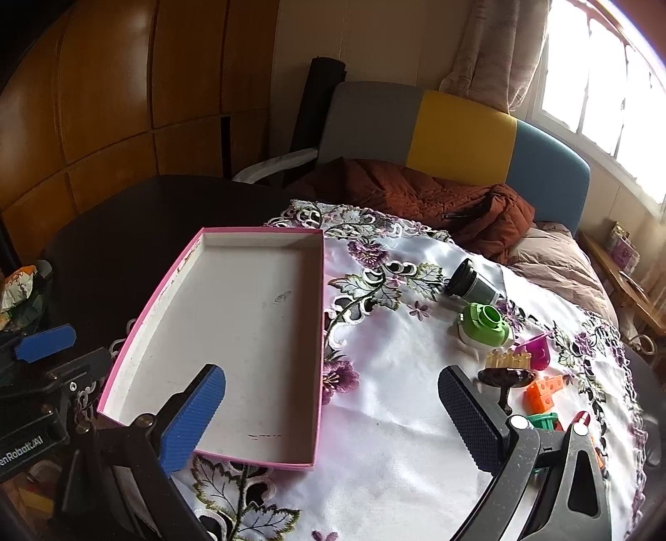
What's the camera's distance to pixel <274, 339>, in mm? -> 246mm
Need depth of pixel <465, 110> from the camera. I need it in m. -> 0.669m
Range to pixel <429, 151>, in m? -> 0.786m
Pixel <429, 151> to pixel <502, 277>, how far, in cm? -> 64.1cm
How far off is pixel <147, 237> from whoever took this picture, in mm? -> 380mm
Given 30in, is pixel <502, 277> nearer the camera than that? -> Yep
